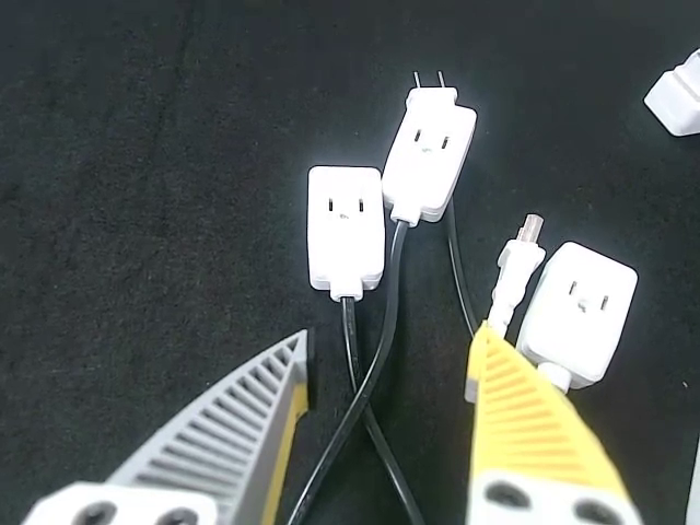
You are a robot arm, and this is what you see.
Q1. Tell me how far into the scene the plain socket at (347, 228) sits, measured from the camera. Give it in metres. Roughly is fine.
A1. ~0.19 m

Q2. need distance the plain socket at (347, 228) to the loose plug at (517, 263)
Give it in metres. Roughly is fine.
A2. ~0.07 m

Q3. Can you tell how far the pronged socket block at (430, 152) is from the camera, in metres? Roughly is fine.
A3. ~0.21 m

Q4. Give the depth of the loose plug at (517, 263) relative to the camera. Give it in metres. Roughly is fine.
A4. ~0.19 m

